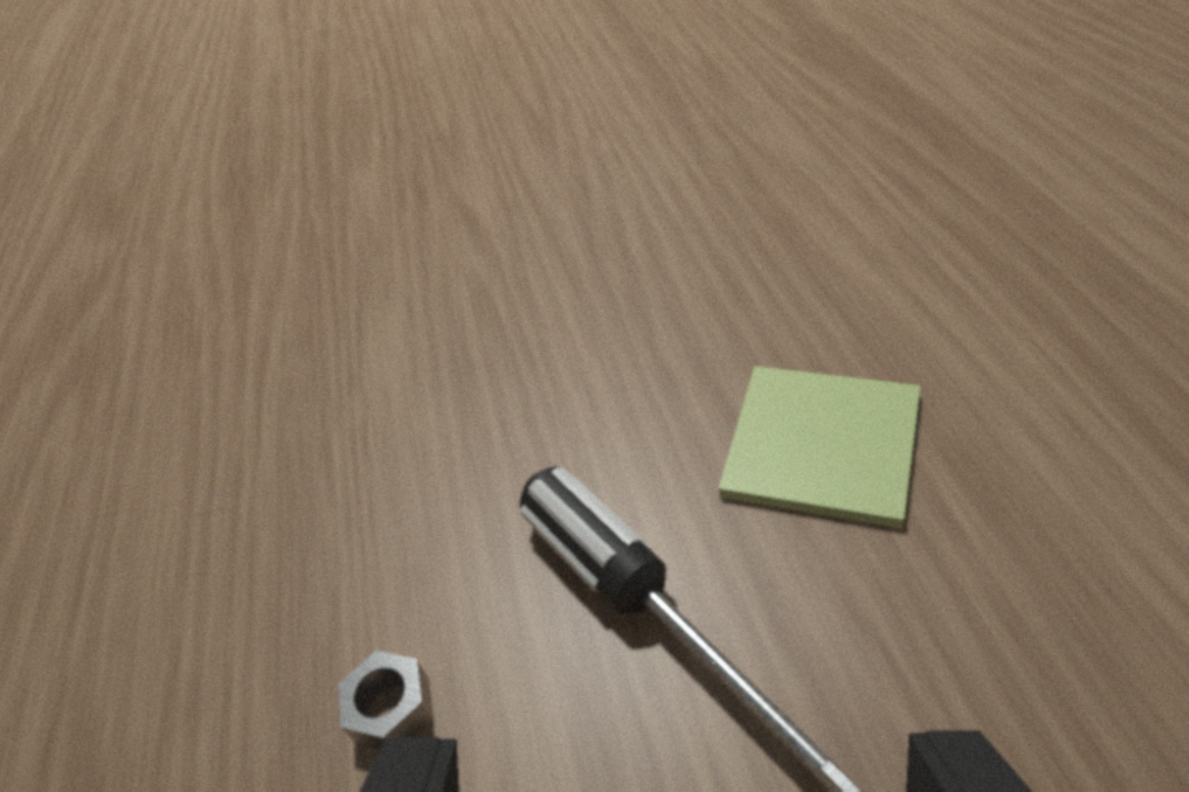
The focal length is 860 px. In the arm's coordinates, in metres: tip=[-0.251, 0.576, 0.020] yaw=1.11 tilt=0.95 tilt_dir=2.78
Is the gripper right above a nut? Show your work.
Nut: at (370, 687)
Going straight down, the gripper lands: below the image
Offset right in the image ~ -0.078 m
Offset up in the image ~ 0.049 m
Image right, in the arm's axes = (cos(yaw), sin(yaw)) = (cos(1.11), sin(1.11)) = (0.445, 0.896)
Image up, in the arm's axes = (-sin(yaw), cos(yaw)) = (-0.896, 0.445)
Move = offset right * image right + offset up * image up = -0.078 * (0.445, 0.896) + 0.049 * (-0.896, 0.445) = (-0.079, -0.048) m
Target = tip + move = (-0.251, 0.576) + (-0.079, -0.048) = (-0.330, 0.528) m
Length of the move = sqrt((-0.079)**2 + (-0.048)**2) = 0.092 m
Lined up (within 0.02 m)? 0.092 >= 0.02, so no
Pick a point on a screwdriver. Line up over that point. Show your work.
Screwdriver: at (641, 589)
Going straight down, the gripper lands: below the image
Offset right in the image ~ -0.009 m
Offset up in the image ~ 0.064 m
Image right, in the arm's axes = (cos(yaw), sin(yaw)) = (cos(1.11), sin(1.11)) = (0.445, 0.896)
Image up, in the arm's axes = (-sin(yaw), cos(yaw)) = (-0.896, 0.445)
Move = offset right * image right + offset up * image up = -0.009 * (0.445, 0.896) + 0.064 * (-0.896, 0.445) = (-0.061, 0.020) m
Target = tip + move = (-0.251, 0.576) + (-0.061, 0.020) = (-0.312, 0.596) m
Length of the move = sqrt((-0.061)**2 + 0.020**2) = 0.064 m
Already lined up (within 0.02 m)? 0.064 >= 0.02, so no
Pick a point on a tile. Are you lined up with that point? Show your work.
Tile: at (824, 446)
Going straight down, the gripper lands: below the image
Offset right in the image ~ 0.043 m
Offset up in the image ~ 0.109 m
Image right, in the arm's axes = (cos(yaw), sin(yaw)) = (cos(1.11), sin(1.11)) = (0.445, 0.896)
Image up, in the arm's axes = (-sin(yaw), cos(yaw)) = (-0.896, 0.445)
Move = offset right * image right + offset up * image up = 0.043 * (0.445, 0.896) + 0.109 * (-0.896, 0.445) = (-0.079, 0.087) m
Target = tip + move = (-0.251, 0.576) + (-0.079, 0.087) = (-0.330, 0.663) m
Length of the move = sqrt((-0.079)**2 + 0.087**2) = 0.118 m
Lined up (within 0.02 m)? 0.118 >= 0.02, so no
